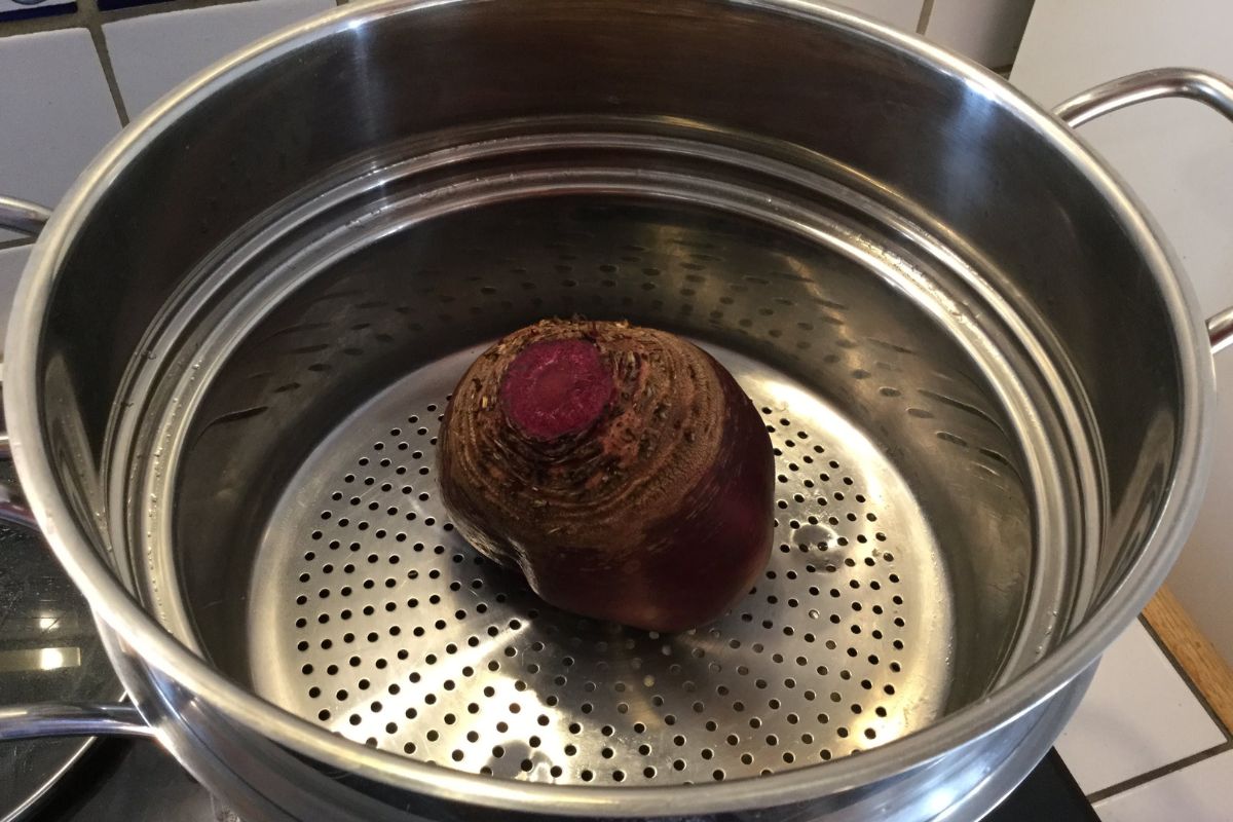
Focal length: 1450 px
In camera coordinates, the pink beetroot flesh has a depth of 0.40 m.
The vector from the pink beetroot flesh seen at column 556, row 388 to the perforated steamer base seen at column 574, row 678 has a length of 0.10 m.
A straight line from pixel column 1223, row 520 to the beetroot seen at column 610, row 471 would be 0.31 m long.
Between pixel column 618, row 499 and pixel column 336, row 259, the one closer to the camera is pixel column 618, row 499.
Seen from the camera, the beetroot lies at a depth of 0.40 m.
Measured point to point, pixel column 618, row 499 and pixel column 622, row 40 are 0.15 m apart.
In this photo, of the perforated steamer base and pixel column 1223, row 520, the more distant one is pixel column 1223, row 520.
